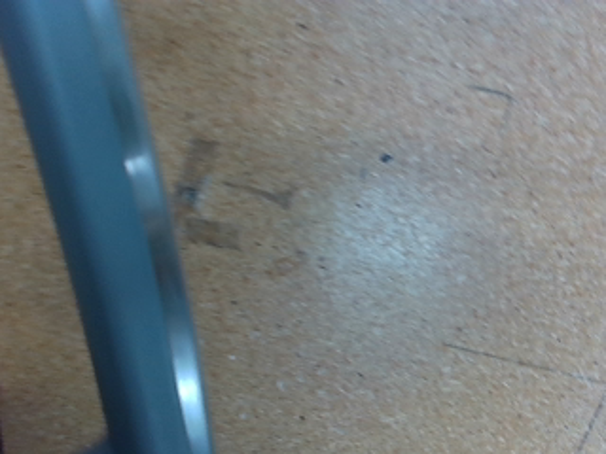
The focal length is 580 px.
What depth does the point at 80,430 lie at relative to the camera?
0.899 ft

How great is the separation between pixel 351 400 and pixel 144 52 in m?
0.170

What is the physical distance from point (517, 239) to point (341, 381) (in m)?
0.097

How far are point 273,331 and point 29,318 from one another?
10.9 centimetres

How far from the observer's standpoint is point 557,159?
0.729ft

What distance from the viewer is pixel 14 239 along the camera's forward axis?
0.814 ft

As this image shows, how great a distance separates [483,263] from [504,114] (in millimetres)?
60

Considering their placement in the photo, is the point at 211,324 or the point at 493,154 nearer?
the point at 493,154

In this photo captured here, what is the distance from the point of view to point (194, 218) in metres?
0.240

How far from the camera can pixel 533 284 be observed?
0.237m

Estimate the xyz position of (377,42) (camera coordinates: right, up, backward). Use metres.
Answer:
(0.024, 0.068, -0.215)

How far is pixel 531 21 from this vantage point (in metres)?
0.209

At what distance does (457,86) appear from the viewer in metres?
0.217

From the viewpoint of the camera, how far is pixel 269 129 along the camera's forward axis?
0.227 meters

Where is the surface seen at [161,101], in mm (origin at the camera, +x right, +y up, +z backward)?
(-59, 49, -227)

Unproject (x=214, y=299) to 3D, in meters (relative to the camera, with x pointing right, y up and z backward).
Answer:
(-0.042, -0.032, -0.250)

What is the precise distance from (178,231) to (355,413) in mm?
113

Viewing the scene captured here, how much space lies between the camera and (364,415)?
0.261m

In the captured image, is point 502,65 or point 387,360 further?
point 387,360

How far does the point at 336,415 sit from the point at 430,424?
0.139 ft

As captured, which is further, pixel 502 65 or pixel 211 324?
pixel 211 324
